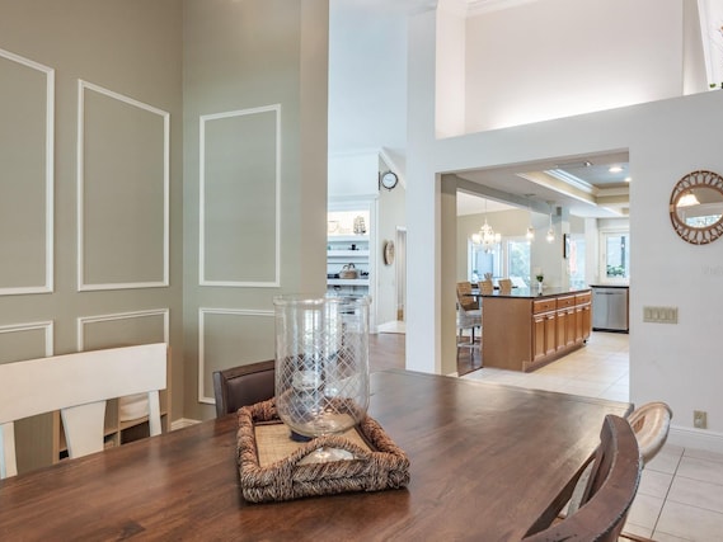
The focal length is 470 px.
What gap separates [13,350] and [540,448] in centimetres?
231

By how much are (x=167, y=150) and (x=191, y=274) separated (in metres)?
0.83

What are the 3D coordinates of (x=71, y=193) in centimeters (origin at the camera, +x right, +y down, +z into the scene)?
(-153, -41, 243)

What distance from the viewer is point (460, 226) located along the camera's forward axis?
44.7 feet

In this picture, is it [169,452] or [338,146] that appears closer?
[169,452]

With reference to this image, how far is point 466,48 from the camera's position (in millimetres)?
5002

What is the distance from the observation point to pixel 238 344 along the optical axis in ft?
9.83

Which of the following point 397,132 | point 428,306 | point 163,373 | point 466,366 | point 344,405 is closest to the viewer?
point 344,405

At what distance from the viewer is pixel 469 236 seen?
13349mm

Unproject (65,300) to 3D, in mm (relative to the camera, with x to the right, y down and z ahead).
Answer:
(-1552, 153, 2405)

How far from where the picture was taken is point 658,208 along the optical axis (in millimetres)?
3551

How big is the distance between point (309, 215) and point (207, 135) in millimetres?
893

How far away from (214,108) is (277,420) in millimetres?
2452

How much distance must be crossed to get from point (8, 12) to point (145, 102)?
807mm

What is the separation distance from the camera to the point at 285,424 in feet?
3.82

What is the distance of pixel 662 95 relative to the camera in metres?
3.91

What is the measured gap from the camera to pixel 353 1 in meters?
4.42

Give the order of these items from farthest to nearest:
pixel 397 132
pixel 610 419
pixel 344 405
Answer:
pixel 397 132 → pixel 344 405 → pixel 610 419

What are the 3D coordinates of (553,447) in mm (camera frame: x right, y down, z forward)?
(481, 444, 1198)

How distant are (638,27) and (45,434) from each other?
17.0ft

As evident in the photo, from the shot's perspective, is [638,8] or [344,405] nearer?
[344,405]

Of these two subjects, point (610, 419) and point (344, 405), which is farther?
point (344, 405)

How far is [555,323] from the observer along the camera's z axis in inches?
256
